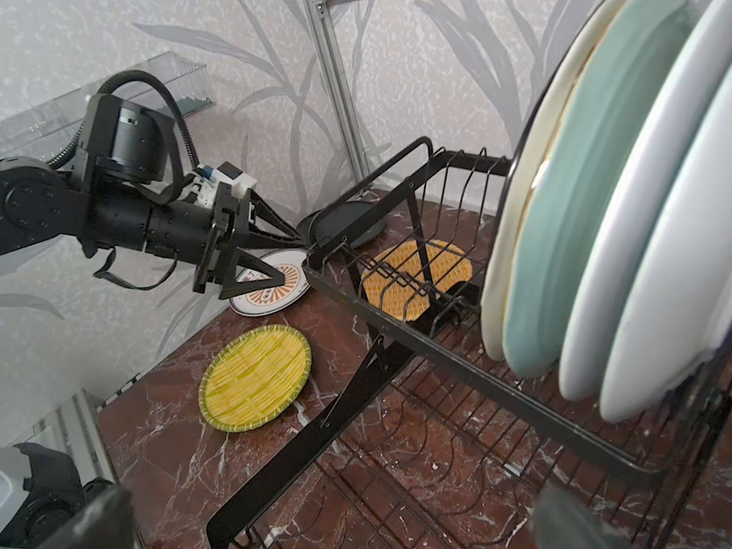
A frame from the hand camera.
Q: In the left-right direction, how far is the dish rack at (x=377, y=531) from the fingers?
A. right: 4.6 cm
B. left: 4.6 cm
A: A. right: 4.6 cm
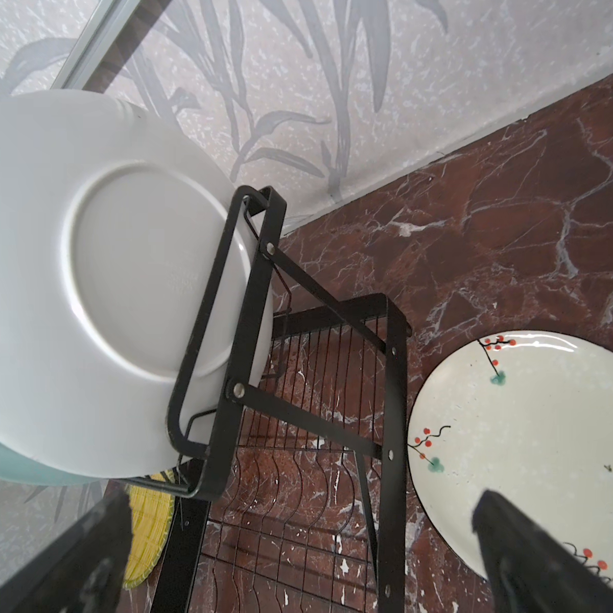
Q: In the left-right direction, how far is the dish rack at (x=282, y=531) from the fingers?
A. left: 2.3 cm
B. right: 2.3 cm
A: A. left: 2.3 cm
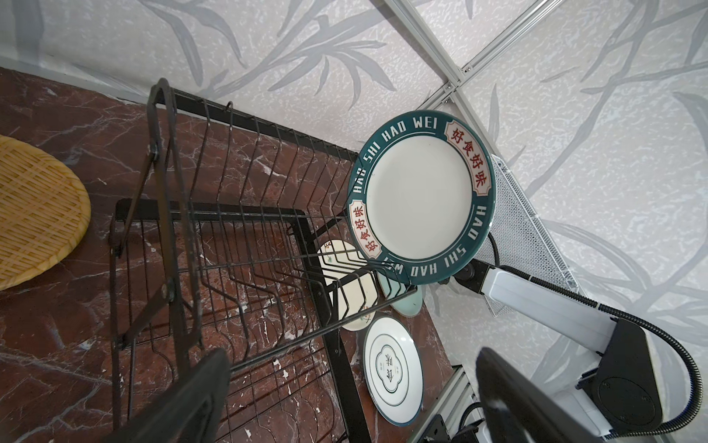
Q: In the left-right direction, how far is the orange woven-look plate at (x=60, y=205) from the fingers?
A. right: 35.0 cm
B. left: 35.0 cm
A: B. left: 35.0 cm
